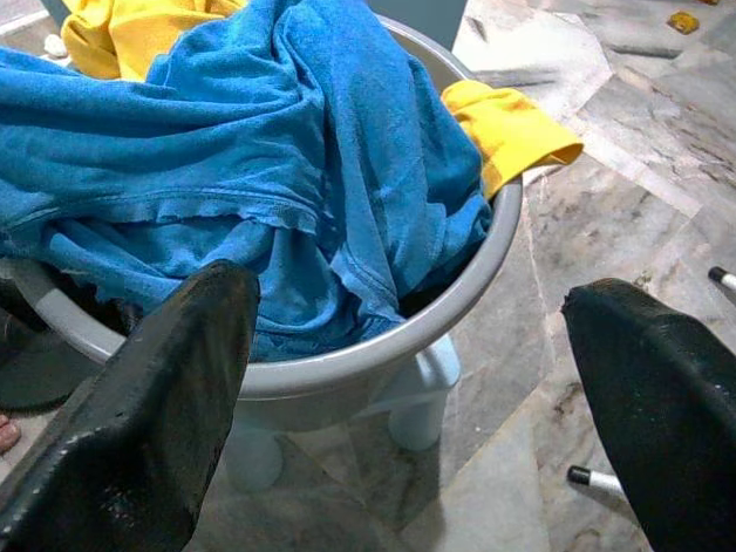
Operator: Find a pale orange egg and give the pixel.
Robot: not in this picture
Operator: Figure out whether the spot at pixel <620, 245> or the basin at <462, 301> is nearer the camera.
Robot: the basin at <462, 301>
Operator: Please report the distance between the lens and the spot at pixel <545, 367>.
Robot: 87.5 centimetres
